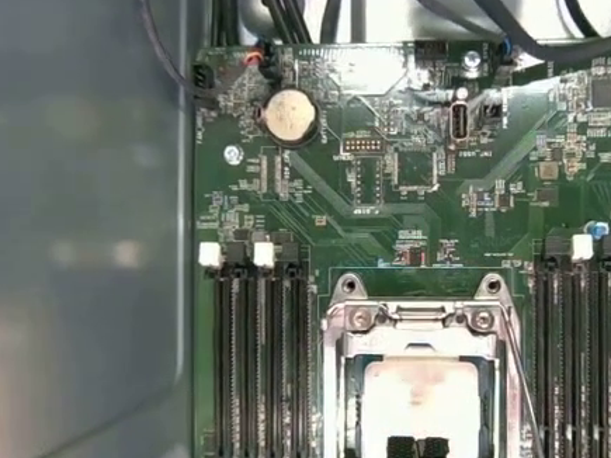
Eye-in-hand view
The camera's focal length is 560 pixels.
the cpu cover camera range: 0.21 meters
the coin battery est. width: 0.02 meters
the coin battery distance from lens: 0.21 meters
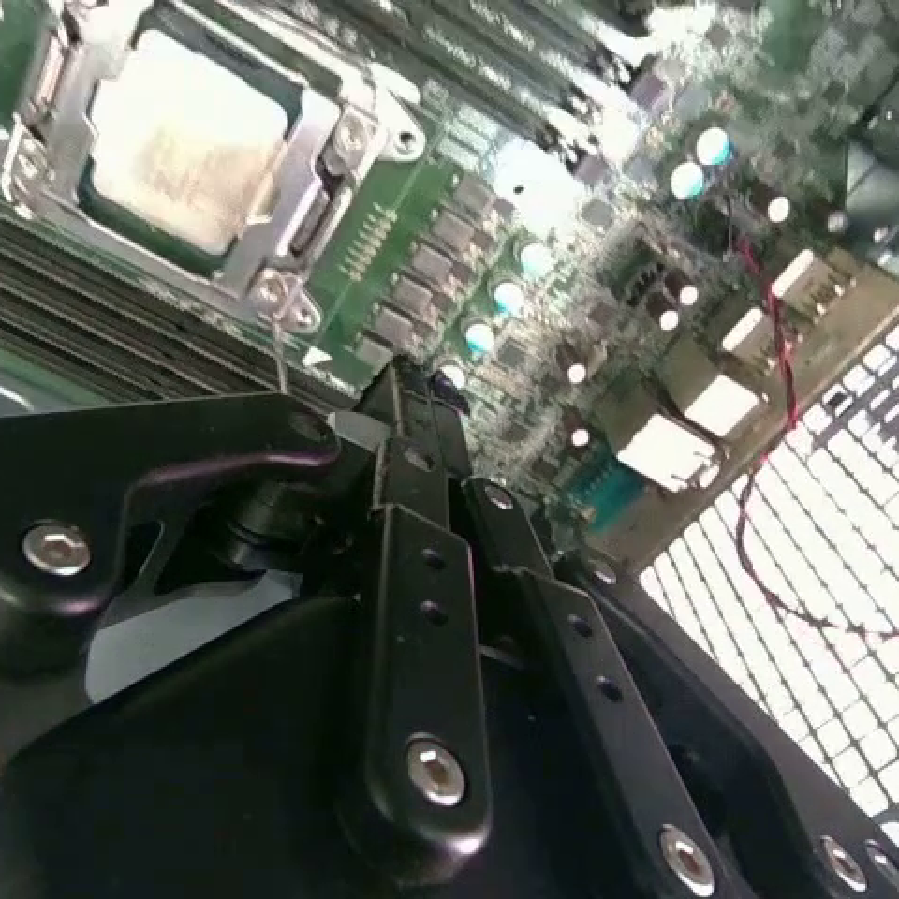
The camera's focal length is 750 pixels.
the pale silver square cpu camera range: 0.18 meters
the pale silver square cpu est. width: 0.04 meters
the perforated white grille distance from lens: 0.15 meters
